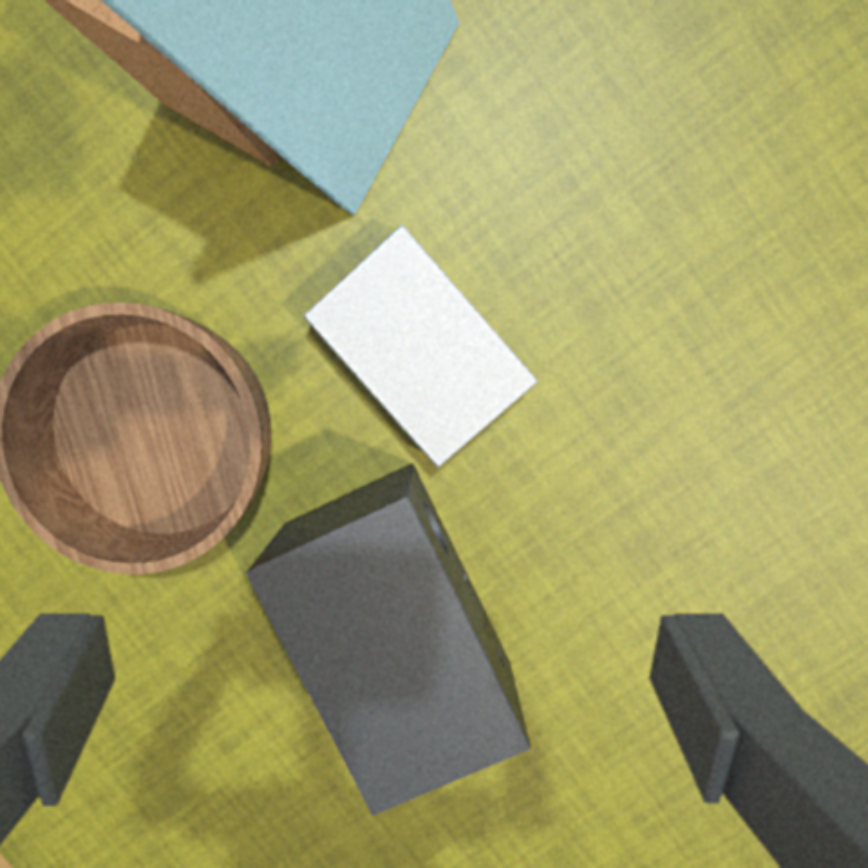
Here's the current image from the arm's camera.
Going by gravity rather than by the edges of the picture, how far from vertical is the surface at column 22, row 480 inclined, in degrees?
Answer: 4
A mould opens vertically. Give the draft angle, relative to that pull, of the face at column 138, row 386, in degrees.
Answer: 90
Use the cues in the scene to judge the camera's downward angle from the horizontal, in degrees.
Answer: 83
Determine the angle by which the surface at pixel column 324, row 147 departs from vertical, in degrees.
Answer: 16
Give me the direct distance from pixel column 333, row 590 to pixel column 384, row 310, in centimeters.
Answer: 8
